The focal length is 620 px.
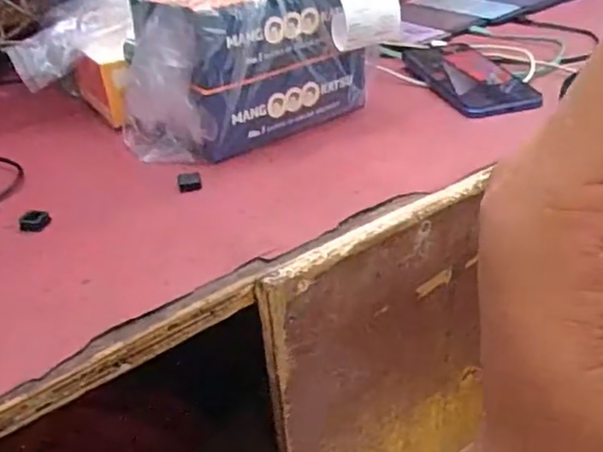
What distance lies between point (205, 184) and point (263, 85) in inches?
3.92

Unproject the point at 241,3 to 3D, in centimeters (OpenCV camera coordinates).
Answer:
(-4.5, -16.7, 48.2)

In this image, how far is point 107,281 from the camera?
0.40 metres

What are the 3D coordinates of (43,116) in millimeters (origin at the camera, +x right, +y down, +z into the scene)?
(-268, -113, 657)

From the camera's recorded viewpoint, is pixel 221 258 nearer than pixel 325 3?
Yes

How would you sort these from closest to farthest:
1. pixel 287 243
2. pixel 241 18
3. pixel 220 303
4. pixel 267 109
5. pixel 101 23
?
pixel 220 303 → pixel 287 243 → pixel 241 18 → pixel 267 109 → pixel 101 23

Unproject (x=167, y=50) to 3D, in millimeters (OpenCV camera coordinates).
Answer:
(-106, -138, 501)

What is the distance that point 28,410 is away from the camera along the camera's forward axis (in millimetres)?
324

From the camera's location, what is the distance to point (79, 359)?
339 millimetres

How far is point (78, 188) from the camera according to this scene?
51.7cm

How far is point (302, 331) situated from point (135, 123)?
0.28 metres

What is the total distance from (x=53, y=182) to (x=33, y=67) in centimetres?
14.0

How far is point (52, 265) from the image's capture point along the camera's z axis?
1.383 feet

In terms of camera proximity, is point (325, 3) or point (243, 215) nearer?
point (243, 215)

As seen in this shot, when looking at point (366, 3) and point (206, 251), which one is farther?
point (366, 3)

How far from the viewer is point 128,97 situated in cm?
56.4

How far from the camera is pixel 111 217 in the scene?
0.47 metres

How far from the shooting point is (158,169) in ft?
1.73

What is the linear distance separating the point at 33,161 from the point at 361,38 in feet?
1.00

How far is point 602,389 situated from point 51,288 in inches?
14.59

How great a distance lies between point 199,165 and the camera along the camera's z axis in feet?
1.71

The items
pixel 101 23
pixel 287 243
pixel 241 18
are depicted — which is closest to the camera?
pixel 287 243

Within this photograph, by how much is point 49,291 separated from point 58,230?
0.210 ft
